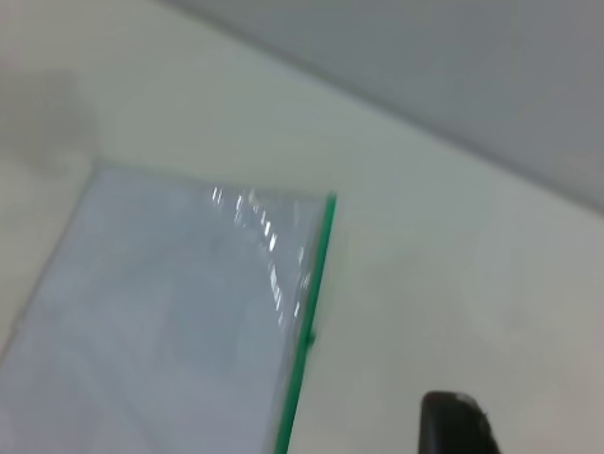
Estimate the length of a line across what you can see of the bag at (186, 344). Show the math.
Actual span ~ 23.7 cm
Edges: (23, 310), (301, 368)
Span in the image = sqrt((301 - 23)**2 + (368 - 310)**2) = 284 px
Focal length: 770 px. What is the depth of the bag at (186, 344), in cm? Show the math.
Distance = focal length * actual span / span in the image = 770 * 23.7 / 284 = 64.3 cm
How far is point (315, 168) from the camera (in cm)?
77.3
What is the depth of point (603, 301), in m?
0.683
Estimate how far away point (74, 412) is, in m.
0.602
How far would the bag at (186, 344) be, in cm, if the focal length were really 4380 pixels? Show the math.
Distance = focal length * actual span / span in the image = 4380 * 23.7 / 284 = 365.5 cm
